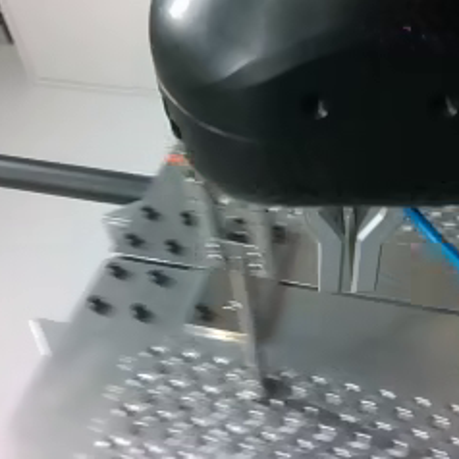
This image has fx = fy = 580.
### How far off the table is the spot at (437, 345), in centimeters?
about 0.0 cm

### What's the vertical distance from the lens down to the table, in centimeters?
about 30.2 cm

